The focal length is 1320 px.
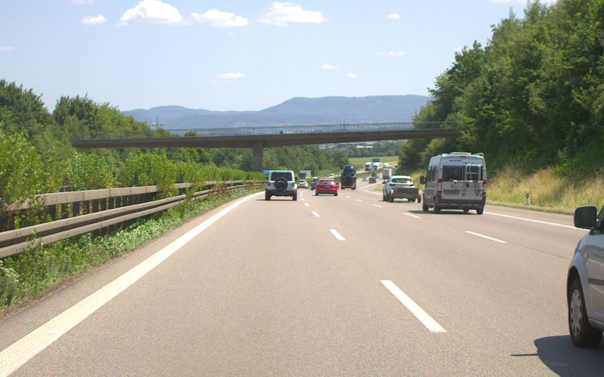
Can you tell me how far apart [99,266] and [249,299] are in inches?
193

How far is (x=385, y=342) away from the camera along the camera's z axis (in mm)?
11810

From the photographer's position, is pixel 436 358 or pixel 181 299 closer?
pixel 436 358

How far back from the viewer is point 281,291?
16693mm

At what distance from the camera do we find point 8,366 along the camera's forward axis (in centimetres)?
1002

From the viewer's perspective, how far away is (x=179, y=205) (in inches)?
1605

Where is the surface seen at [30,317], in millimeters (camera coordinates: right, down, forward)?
(-2751, 1301, 13319)

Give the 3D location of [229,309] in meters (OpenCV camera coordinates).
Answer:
(-0.79, 1.32, 14.41)

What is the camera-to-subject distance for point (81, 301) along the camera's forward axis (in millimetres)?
15038

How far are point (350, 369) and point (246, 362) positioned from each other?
84 centimetres

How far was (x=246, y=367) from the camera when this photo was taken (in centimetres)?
1022

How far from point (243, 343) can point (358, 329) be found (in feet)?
4.97

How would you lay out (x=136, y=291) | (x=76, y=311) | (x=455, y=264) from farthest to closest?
(x=455, y=264), (x=136, y=291), (x=76, y=311)

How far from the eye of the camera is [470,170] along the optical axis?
55.6 m

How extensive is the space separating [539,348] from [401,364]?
1.67 m

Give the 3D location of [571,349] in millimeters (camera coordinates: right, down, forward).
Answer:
(2336, 1393, 11470)

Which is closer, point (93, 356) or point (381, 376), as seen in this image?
point (381, 376)

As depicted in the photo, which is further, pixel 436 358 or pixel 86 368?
pixel 436 358

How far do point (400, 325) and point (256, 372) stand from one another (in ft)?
11.5

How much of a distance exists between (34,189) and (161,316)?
3.76 metres

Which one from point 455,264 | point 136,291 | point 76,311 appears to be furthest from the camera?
point 455,264

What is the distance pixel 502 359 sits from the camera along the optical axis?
10.8 meters

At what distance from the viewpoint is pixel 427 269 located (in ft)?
68.8
